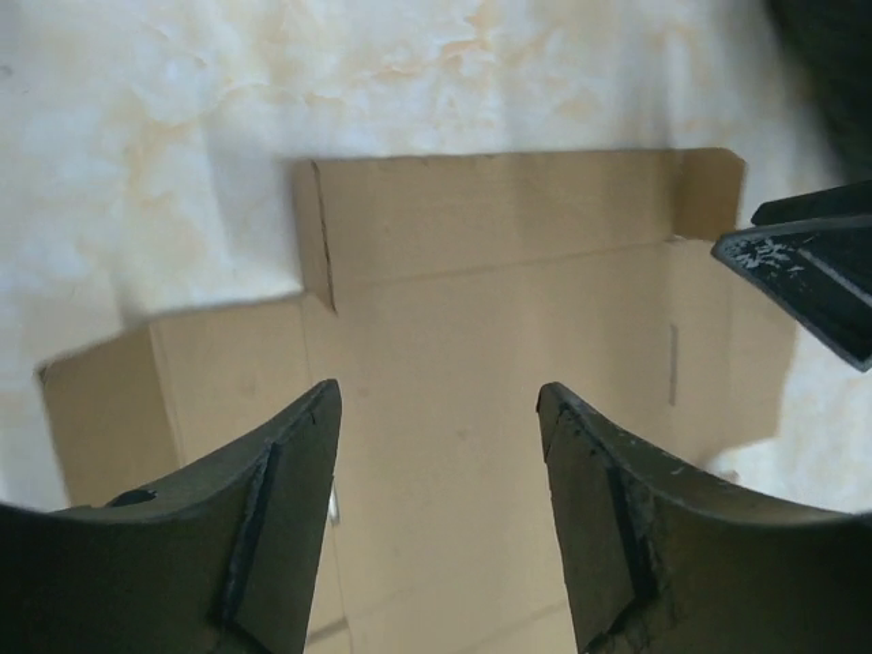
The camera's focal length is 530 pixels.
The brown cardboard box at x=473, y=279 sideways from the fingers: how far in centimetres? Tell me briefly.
1.4 cm right or so.

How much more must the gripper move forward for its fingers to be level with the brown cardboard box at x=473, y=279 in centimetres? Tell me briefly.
About 12.6 cm along the axis.

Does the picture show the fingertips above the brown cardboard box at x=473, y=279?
No.

